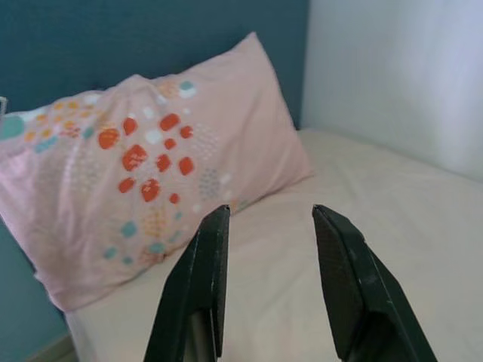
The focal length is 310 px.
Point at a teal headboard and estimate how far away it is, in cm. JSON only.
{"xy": [66, 56], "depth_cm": 53.9}
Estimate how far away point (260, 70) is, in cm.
69.8
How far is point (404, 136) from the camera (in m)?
0.853
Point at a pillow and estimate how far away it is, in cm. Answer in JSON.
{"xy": [113, 173], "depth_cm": 49.5}
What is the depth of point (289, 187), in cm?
78.2
